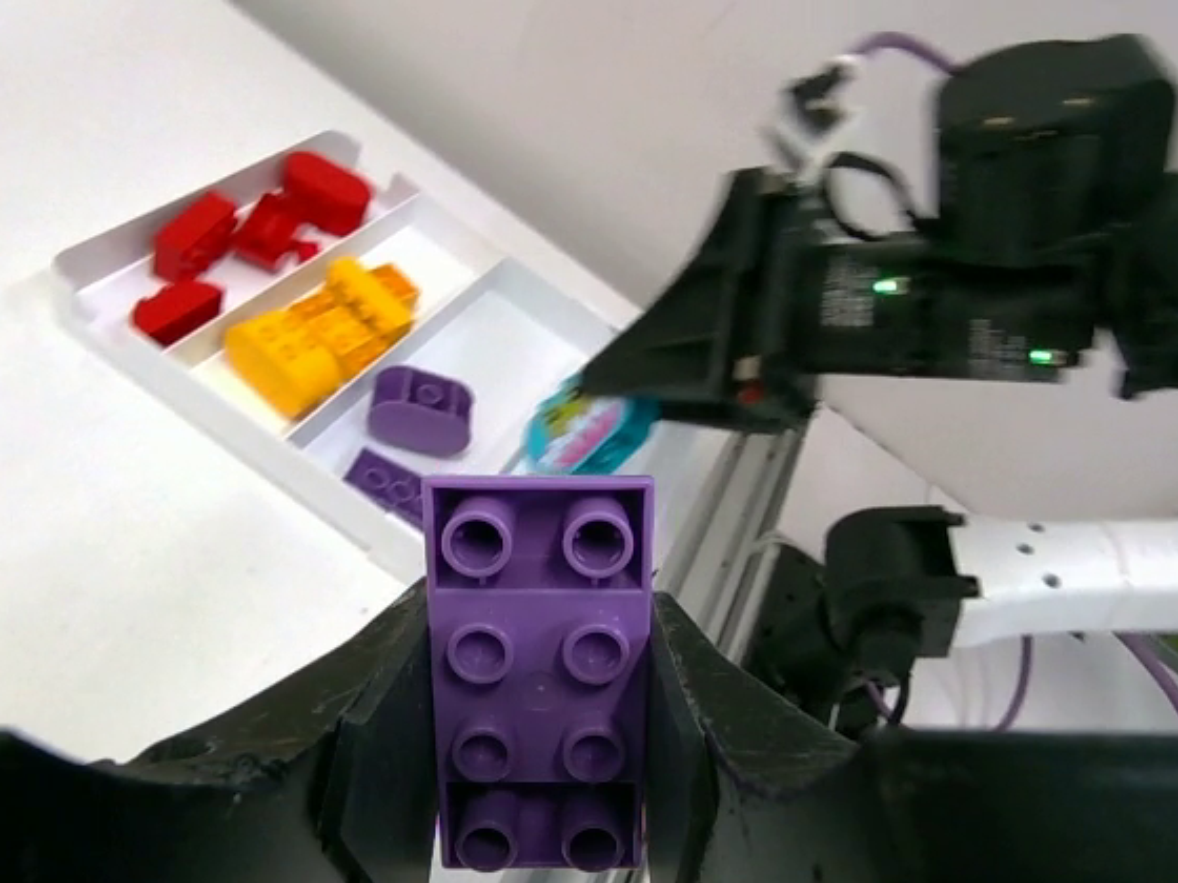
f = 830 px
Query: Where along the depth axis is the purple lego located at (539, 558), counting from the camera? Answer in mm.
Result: 120
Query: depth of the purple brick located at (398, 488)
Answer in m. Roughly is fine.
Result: 0.47
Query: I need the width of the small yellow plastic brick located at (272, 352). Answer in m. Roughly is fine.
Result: 0.06
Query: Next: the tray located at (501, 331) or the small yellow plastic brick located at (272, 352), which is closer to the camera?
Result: small yellow plastic brick
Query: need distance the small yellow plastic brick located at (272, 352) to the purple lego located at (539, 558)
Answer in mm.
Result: 395
